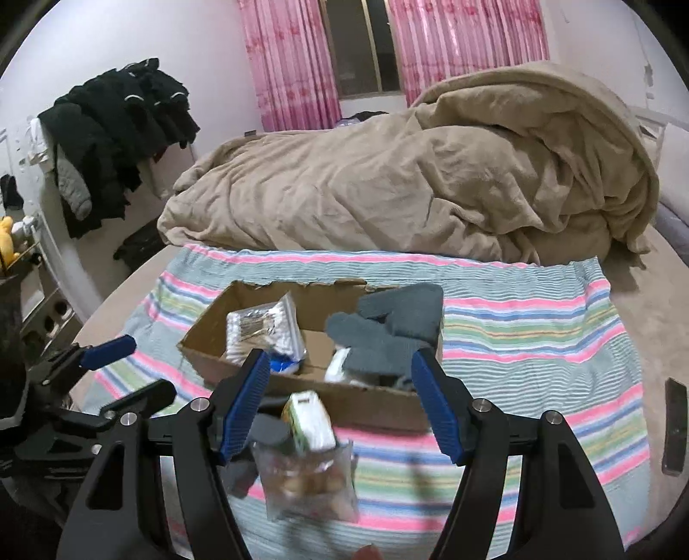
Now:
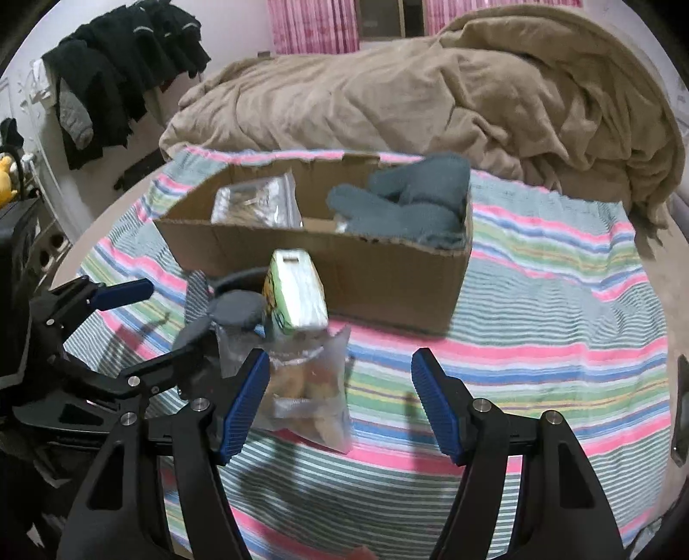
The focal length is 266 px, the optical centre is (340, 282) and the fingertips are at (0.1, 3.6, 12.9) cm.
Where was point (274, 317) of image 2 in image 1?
[296, 440]
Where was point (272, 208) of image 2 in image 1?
[279, 335]
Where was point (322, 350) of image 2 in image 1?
[333, 462]
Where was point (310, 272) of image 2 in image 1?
[318, 407]
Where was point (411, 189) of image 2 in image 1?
[393, 320]
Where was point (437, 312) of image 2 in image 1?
[417, 422]
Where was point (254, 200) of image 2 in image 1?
[263, 329]
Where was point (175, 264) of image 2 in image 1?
[196, 374]
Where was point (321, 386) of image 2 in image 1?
[334, 484]
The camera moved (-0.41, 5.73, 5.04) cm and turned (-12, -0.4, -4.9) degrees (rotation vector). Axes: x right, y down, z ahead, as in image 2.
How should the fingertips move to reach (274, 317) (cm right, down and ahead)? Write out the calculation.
Match in image 1: (296, 440)
Lens distortion: too large to triangulate
Depth by eye ≈ 13.9 cm
Right of the camera = (x - centre x) · depth / focal length = (274 - 340) · 13.9 / 266 = -3.4 cm
Down from the camera = (y - centre y) · depth / focal length = (317 - 282) · 13.9 / 266 = 1.8 cm
From the fingertips = (right, down, depth) - fingertips = (-3.4, 1.8, 13.9) - (0.1, 3.6, 12.9) = (-3.5, -1.8, 1.0) cm
If I closed now, would that point be between the fingertips? maybe
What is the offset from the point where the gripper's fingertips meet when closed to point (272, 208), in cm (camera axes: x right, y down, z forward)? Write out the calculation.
Match in image 1: (279, 335)
Lens distortion: too large to triangulate
Depth by eye ≈ 22.0 cm
Right of the camera ≈ -6.0 cm
Down from the camera ≈ -6.4 cm
From the fingertips = (right, down, depth) - fingertips = (-6.0, -6.4, 22.0) - (0.1, 3.6, 12.9) = (-6.1, -10.0, 9.1) cm
If I closed now, would that point be between the fingertips? no
